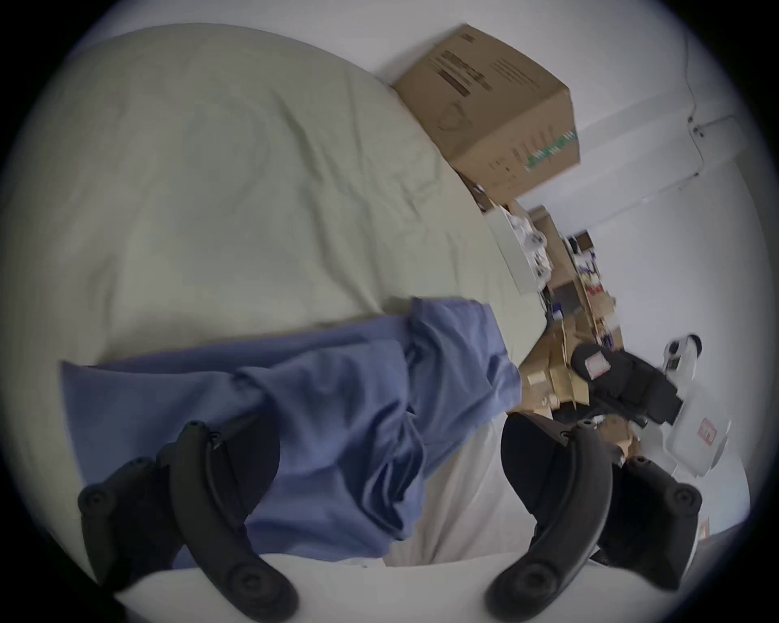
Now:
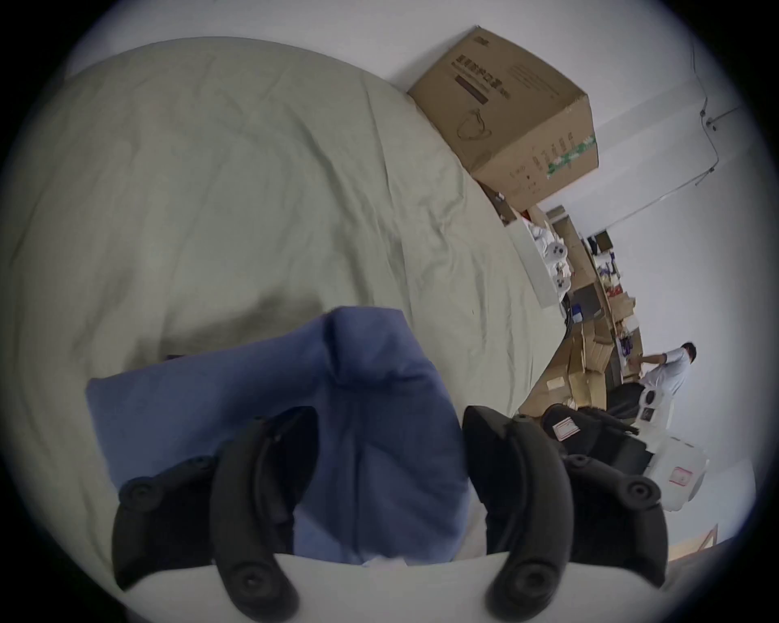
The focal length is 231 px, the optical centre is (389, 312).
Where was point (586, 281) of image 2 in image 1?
[566, 278]
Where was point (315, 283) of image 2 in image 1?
[274, 234]
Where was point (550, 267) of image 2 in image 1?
[529, 256]
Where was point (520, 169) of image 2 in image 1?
[500, 161]
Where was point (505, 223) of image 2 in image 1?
[483, 211]
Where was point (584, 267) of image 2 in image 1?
[564, 264]
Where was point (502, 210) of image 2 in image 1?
[481, 200]
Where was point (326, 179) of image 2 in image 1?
[297, 146]
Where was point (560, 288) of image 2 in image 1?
[539, 277]
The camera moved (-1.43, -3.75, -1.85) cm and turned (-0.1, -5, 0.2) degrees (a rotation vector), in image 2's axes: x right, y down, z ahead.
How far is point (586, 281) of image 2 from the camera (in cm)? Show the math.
In image 1: (566, 278)
Lens distortion: too large to triangulate
Depth by eye ≈ 126.3 cm
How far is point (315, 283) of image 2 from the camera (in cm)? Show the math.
In image 1: (274, 234)
Lens distortion: too large to triangulate
Depth by eye ≈ 18.8 cm
